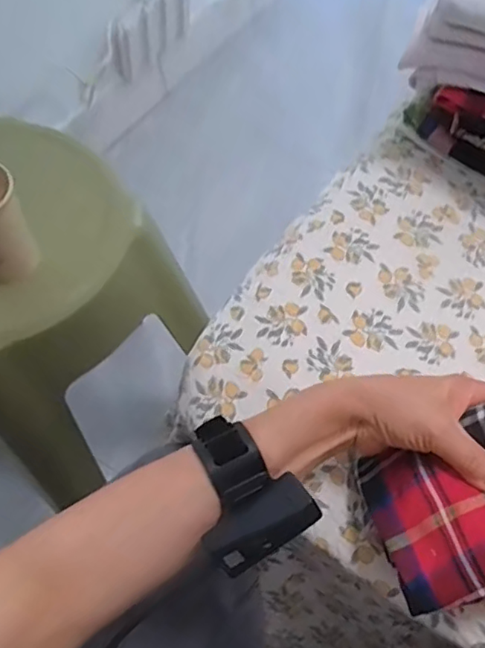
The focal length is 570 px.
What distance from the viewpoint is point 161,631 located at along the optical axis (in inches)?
16.76

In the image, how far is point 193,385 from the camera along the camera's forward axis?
1.578ft

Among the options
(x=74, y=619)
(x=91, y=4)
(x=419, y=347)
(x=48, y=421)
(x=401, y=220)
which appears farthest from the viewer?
(x=91, y=4)

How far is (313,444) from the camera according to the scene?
0.37m

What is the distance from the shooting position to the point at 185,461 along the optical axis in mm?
354

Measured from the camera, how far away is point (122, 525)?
0.33 meters

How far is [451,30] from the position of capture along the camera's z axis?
495mm

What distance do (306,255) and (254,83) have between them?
1203 mm

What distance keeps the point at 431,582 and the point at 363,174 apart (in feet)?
1.33

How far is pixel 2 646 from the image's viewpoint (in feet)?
0.91

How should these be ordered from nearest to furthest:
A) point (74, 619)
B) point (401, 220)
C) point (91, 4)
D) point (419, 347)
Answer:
point (74, 619)
point (419, 347)
point (401, 220)
point (91, 4)

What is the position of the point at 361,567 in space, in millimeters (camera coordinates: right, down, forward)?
(87, 180, 388)

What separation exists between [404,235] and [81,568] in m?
0.40

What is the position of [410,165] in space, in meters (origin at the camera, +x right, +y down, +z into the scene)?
(0.169, -0.150, 0.589)

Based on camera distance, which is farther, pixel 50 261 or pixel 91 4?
pixel 91 4

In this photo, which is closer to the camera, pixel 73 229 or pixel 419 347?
pixel 419 347

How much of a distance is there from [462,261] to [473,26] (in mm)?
175

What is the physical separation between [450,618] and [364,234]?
344 mm

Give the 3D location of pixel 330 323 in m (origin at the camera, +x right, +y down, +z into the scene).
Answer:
(0.076, 0.003, 0.488)

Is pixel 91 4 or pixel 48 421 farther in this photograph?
pixel 91 4

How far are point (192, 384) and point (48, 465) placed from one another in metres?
0.27

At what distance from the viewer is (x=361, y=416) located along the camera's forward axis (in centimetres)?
36.2

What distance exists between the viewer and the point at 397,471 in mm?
370
